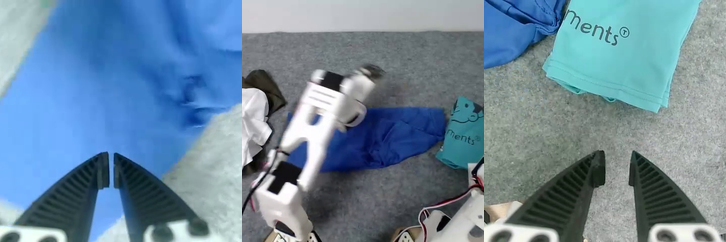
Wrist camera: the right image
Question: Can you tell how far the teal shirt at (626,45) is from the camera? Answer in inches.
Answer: Its depth is about 10.0 inches.

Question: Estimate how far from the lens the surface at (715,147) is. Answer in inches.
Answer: Looks like 12.1 inches.

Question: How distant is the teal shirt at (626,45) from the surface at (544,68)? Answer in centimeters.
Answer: I get 9.3 centimeters.

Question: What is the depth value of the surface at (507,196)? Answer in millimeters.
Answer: Its depth is about 251 millimeters.

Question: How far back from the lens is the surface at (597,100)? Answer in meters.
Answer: Close to 0.269 meters.

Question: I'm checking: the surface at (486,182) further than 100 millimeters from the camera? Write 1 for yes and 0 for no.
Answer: 1

